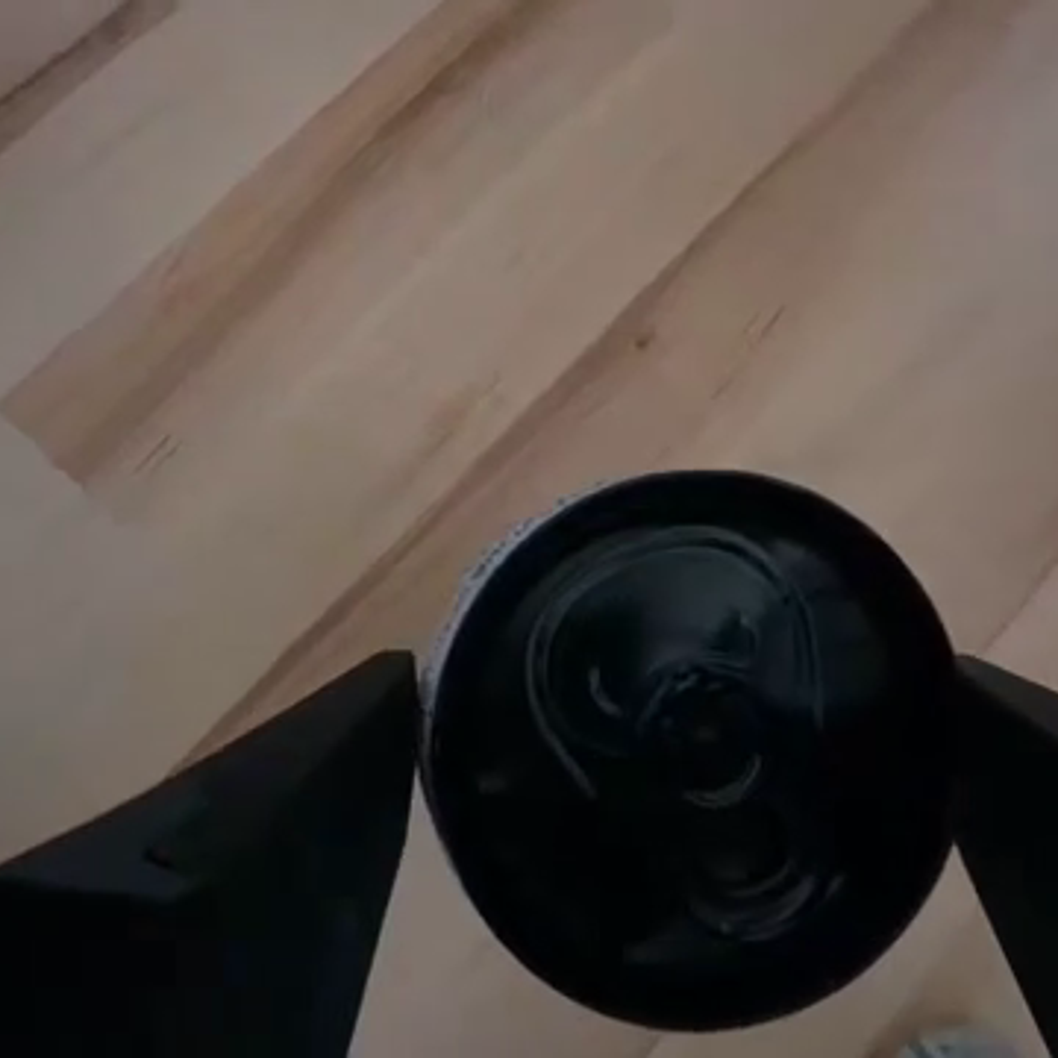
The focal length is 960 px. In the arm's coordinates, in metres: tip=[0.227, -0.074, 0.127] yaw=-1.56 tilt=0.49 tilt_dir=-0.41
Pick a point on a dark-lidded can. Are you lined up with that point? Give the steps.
Dark-lidded can: at (689, 674)
Where the gripper would land: (693, 703)
Error right in the image: about -0.005 m
Error up in the image: about 0.004 m
Image right, in the arm's axes = (cos(yaw), sin(yaw)) = (cos(-1.56), sin(-1.56)) = (0.011, -1.000)
Image up, in the arm's axes = (-sin(yaw), cos(yaw)) = (1.000, 0.011)
Move = error right * image right + error up * image up = -0.005 * (0.011, -1.000) + 0.004 * (1.000, 0.011) = (0.004, 0.005) m
Target = tip + move = (0.227, -0.074) + (0.004, 0.005) = (0.231, -0.069) m
Length of the move = sqrt(0.004^2 + 0.005^2) = 0.006 m
Lined up (within 0.02 m)? 0.006 < 0.02, so yes
